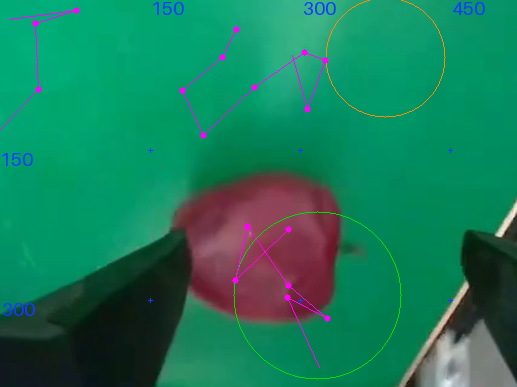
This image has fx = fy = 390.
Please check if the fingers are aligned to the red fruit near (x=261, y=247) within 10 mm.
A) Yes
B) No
B) No
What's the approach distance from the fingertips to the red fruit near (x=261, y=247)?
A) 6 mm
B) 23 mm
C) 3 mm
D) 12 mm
B) 23 mm
